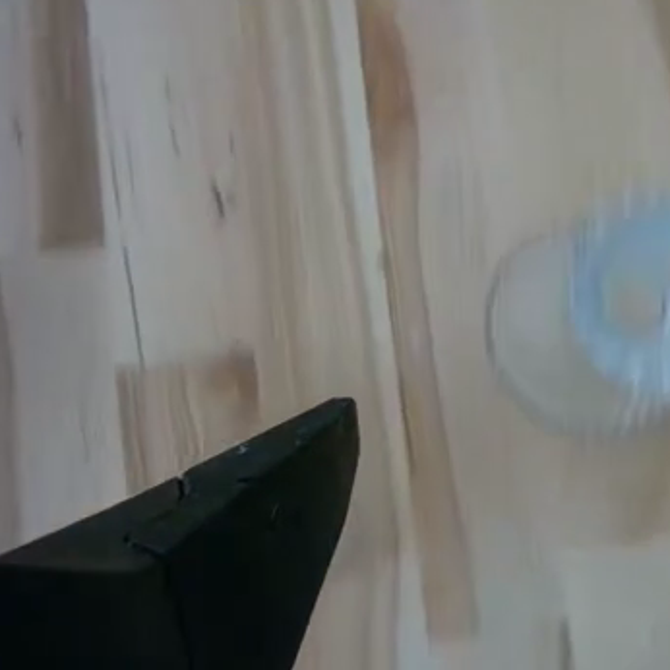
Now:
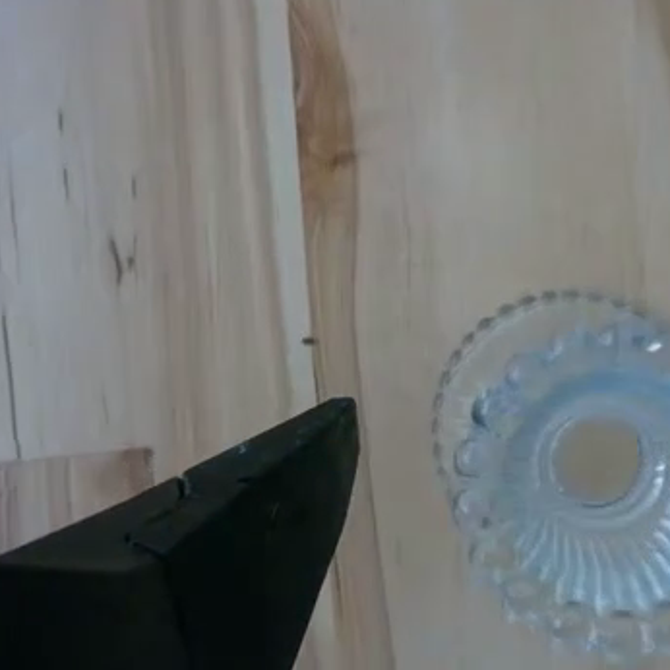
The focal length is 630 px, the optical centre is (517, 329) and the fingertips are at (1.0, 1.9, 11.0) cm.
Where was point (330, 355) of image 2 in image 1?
[400, 280]
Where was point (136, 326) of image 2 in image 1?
[237, 254]
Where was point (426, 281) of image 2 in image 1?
[476, 217]
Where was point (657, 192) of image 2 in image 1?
[655, 138]
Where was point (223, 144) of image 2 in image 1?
[305, 106]
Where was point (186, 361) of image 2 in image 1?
[281, 284]
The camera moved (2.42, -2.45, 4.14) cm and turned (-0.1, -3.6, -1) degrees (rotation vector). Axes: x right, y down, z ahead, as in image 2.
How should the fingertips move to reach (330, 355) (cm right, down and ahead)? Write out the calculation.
Same point in image 1: (400, 280)
Lens distortion: small
Corrected for the turn = (400, 280) rotated by (0.1, 3.6, 1) degrees = (441, 278)
Disparity in x = 441 − 330 = 111 px
Pixels from centre = 441 − 517 = -76 px
Depth = (focal length × move right − pixels from centre × move ahead) / disparity = (630 × 2.42 − (-76) × 4.14) / 111 = (1524.6 − (-314.64)) / 111 = 1839.24 / 111 = 16.6 cm
Right of the camera = (x − centre x) × depth / focal length = (330 − 517) × 16.6 / 630 = -4.9 cm
Down from the camera = (y − centre y) × depth / focal length = (355 − 329) × 16.6 / 630 = 0.7 cm
Offset = (right, down, depth) − fingertips = (-4.9, 0.7, 16.6) − (1.0, 1.9, 11.0) = (-5.9, -1.2, 5.6) cm
Between the fingers? no
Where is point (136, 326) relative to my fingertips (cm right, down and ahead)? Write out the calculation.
Same point in image 1: (237, 254)
Lens distortion: small
Corrected for the turn = (237, 254) rotated by (0.1, 3.6, 1) degrees = (284, 250)
Disparity in x = 284 − 136 = 148 px
Pixels from centre = 284 − 517 = -233 px
Depth = (focal length × move right − pixels from centre × move ahead) / disparity = (630 × 2.42 − (-233) × 4.14) / 148 = (1524.6 − (-964.62)) / 148 = 2489.22 / 148 = 16.8 cm
Right of the camera = (x − centre x) × depth / focal length = (136 − 517) × 16.8 / 630 = -10.2 cm
Down from the camera = (y − centre y) × depth / focal length = (326 − 329) × 16.8 / 630 = -0.1 cm
Offset = (right, down, depth) − fingertips = (-10.2, -0.1, 16.8) − (1.0, 1.9, 11.0) = (-11.2, -2.0, 5.8) cm
Between the fingers? no
